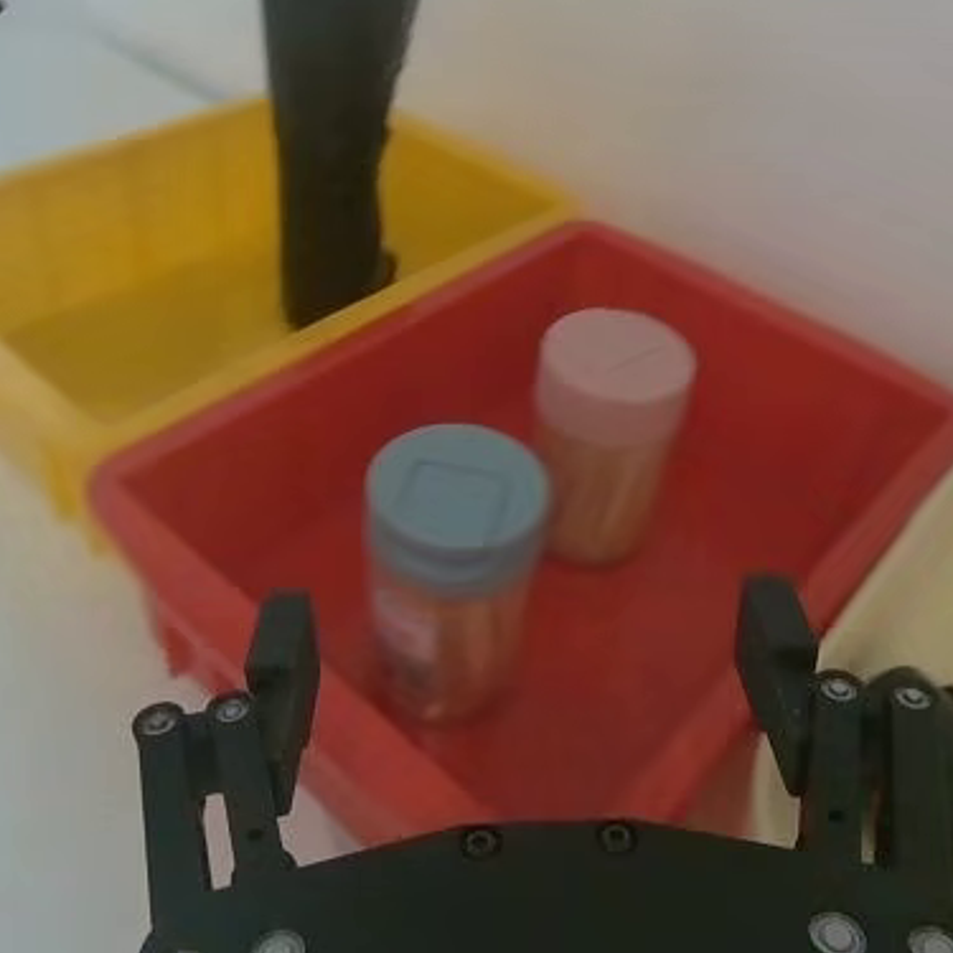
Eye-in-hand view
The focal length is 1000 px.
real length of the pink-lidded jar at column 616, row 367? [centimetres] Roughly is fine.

9cm

